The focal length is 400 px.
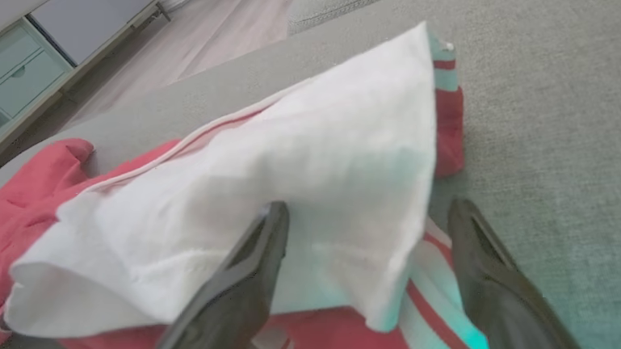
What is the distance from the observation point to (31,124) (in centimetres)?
227.0

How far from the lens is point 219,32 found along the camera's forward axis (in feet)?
6.886

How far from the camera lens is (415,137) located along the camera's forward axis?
10.0 cm

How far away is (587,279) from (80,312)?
0.154 metres

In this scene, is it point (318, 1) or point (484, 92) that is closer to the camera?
point (484, 92)

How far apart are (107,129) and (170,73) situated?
5.443 ft

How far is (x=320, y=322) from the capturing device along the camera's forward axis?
114 millimetres

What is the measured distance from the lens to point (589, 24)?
0.170 meters

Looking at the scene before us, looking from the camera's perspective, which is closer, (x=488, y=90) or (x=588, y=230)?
(x=588, y=230)

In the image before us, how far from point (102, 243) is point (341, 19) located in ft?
0.887

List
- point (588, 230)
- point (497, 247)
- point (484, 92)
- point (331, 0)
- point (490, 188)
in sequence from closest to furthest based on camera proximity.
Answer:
point (497, 247), point (588, 230), point (490, 188), point (484, 92), point (331, 0)

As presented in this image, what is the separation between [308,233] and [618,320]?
0.084m

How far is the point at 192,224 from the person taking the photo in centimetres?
12.0

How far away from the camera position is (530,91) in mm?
158

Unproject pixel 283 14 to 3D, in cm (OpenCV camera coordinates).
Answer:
(-11.8, -71.6, 182.2)

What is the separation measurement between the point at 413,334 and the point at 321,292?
2.7 cm

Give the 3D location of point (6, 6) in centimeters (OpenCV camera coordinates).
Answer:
(-158.9, -87.9, 226.1)

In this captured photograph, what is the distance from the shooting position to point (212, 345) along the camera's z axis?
7.0 centimetres

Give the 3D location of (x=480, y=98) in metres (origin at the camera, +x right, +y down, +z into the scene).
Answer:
(0.075, -0.033, 0.169)

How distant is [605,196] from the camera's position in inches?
4.44

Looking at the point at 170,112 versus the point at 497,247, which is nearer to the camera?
the point at 497,247

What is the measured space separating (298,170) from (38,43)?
2.472 m

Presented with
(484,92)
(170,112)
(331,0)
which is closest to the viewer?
(484,92)
